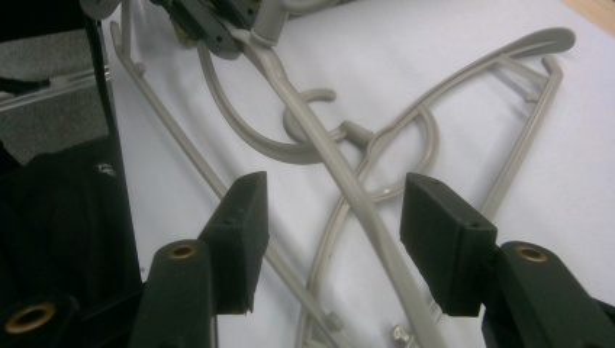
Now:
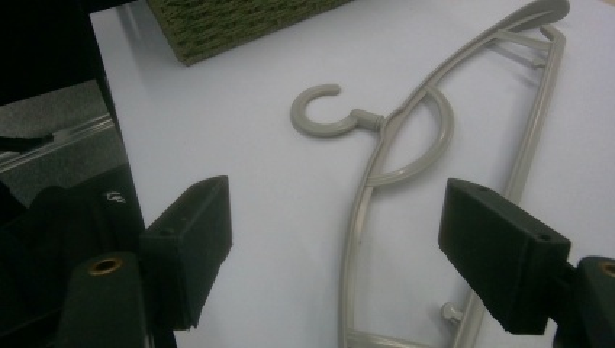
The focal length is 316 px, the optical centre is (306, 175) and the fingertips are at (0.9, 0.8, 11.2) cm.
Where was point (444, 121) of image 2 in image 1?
[430, 143]
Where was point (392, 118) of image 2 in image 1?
[380, 135]
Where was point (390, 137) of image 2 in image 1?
[376, 154]
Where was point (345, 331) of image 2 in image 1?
[302, 341]
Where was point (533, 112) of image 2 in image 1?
[517, 144]
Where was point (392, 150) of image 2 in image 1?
[376, 167]
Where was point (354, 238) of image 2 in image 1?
[325, 250]
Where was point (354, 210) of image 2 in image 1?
[329, 226]
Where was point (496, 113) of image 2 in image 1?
[482, 142]
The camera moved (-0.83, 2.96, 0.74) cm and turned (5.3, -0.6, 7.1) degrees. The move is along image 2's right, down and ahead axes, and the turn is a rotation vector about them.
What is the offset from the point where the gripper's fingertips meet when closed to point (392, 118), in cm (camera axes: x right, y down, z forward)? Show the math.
In image 1: (380, 135)
Lens distortion: small
Corrected for the turn = (380, 135) rotated by (-5.3, 0.6, -7.1) degrees = (379, 155)
Disparity in y = 155 - 118 = 37 px
Pixels from centre = 155 - 175 = -20 px
Depth = (focal length * move down - pixels from centre * move ahead) / disparity = (316 * 2.96 - (-20) * 0.74) / 37 = (935.36 - (-14.8)) / 37 = 950.16 / 37 = 25.7 cm
Right of the camera = (x - centre x) * depth / focal length = (392 - 306) * 25.7 / 316 = 7.0 cm
Down from the camera = (y - centre y) * depth / focal length = (118 - 175) * 25.7 / 316 = -4.6 cm
From the fingertips = (right, down, depth) - fingertips = (7.0, -4.6, 25.7) - (0.9, 0.8, 11.2) = (6.1, -5.4, 14.5) cm
If I closed now, would that point be between the fingertips? no
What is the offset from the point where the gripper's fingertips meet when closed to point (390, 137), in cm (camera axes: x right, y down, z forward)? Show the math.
In image 1: (376, 154)
Lens distortion: small
Corrected for the turn = (376, 154) rotated by (-5.3, 0.6, -7.1) degrees = (378, 174)
Disparity in y = 174 - 137 = 37 px
Pixels from centre = 174 - 175 = -1 px
Depth = (focal length * move down - pixels from centre * move ahead) / disparity = (316 * 2.96 - (-1) * 0.74) / 37 = (935.36 - (-0.74)) / 37 = 936.1 / 37 = 25.3 cm
Right of the camera = (x - centre x) * depth / focal length = (390 - 306) * 25.3 / 316 = 6.7 cm
Down from the camera = (y - centre y) * depth / focal length = (137 - 175) * 25.3 / 316 = -3.0 cm
From the fingertips = (right, down, depth) - fingertips = (6.7, -3.0, 25.3) - (0.9, 0.8, 11.2) = (5.8, -3.8, 14.1) cm
If I closed now, would that point be between the fingertips? no
